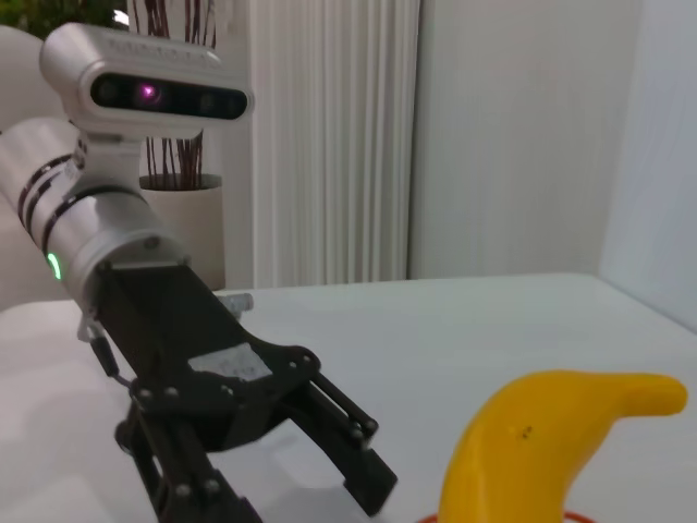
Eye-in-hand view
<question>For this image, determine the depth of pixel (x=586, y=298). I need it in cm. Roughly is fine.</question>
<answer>62cm</answer>
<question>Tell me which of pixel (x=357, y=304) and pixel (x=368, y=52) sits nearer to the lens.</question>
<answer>pixel (x=357, y=304)</answer>
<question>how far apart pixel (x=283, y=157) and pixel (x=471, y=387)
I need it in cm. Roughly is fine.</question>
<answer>132cm</answer>
